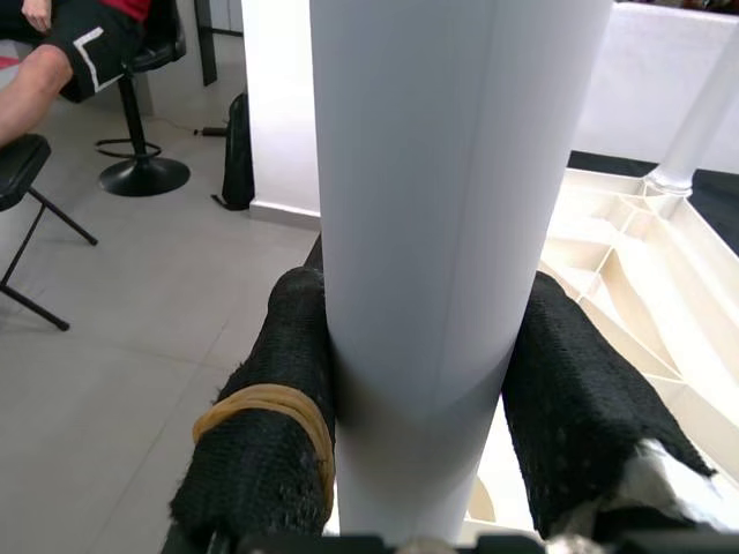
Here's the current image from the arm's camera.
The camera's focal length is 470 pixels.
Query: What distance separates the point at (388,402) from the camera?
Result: 7.2cm.
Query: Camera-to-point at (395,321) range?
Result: 6.4cm.
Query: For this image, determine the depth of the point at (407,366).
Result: 6.7cm.
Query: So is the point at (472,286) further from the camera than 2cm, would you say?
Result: Yes.
